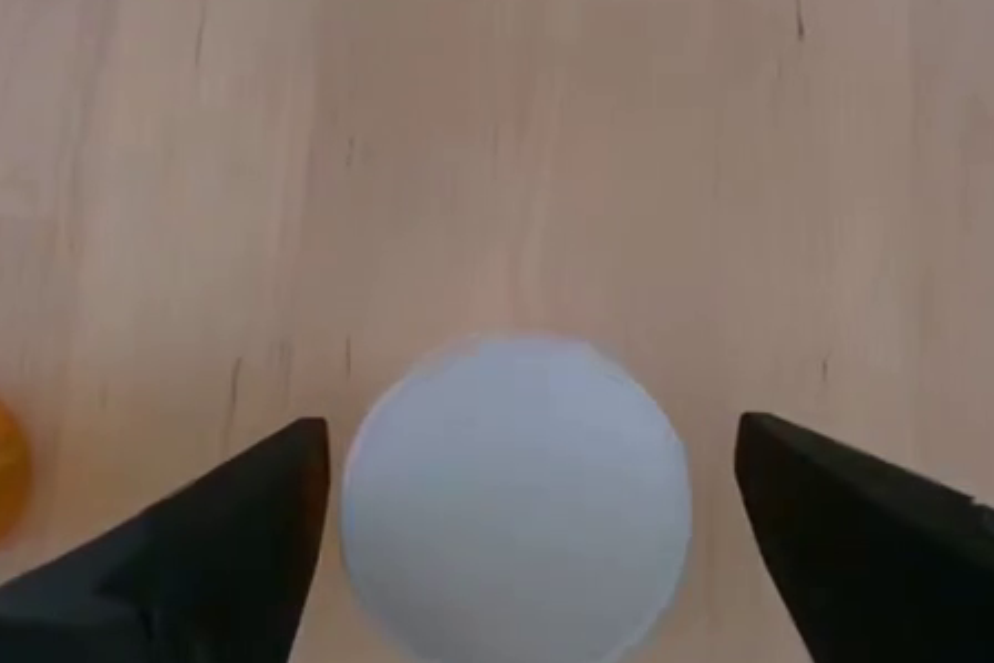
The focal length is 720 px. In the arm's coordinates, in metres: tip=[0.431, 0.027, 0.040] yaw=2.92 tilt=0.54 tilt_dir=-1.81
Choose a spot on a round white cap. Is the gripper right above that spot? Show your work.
Round white cap: at (515, 511)
Going straight down, the gripper lands at: (545, 449)
Gap right in the picture ≈ -0.006 m
Gap up in the picture ≈ -0.008 m
Picture right, in the arm's axes = (cos(yaw), sin(yaw)) = (cos(2.92), sin(2.92)) = (-0.976, 0.220)
Picture up, in the arm's axes = (-sin(yaw), cos(yaw)) = (-0.220, -0.976)
Move = gap right × picture right + gap up × picture up = -0.006 × (-0.976, 0.220) + (-0.008) × (-0.220, -0.976) = (0.008, 0.006) m
Goal = tip + move = (0.431, 0.027) + (0.008, 0.006) = (0.439, 0.033) m
Distance to move = √(0.008² + 0.006²) = 0.010 m
Lined up (within 0.02 m)? 0.010 < 0.02, so yes
